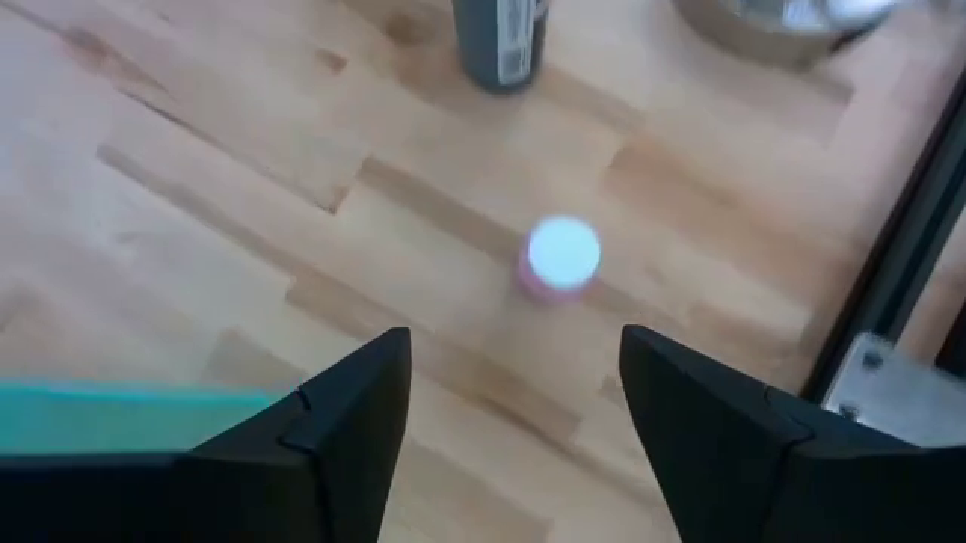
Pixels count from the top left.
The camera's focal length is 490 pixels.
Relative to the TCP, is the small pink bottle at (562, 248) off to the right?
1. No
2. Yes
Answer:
2. Yes
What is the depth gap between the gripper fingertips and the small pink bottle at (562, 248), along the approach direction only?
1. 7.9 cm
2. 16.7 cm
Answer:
1. 7.9 cm
